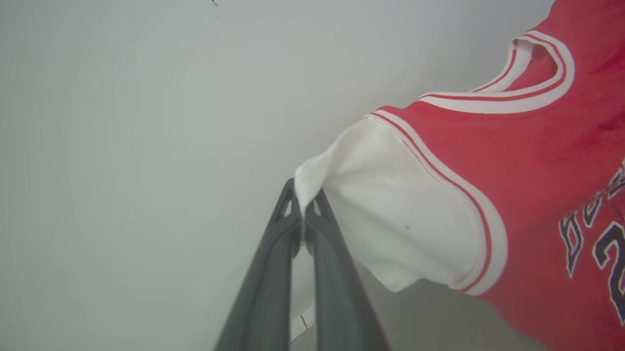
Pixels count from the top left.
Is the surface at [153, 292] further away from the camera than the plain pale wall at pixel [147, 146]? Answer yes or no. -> Yes.
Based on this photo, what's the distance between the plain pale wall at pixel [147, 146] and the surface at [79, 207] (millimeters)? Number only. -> 151
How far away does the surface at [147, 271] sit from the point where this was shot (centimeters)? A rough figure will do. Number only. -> 43
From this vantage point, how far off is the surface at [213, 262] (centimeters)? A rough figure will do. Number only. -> 46
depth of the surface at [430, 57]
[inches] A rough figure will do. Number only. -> 18
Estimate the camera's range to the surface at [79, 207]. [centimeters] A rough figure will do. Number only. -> 36
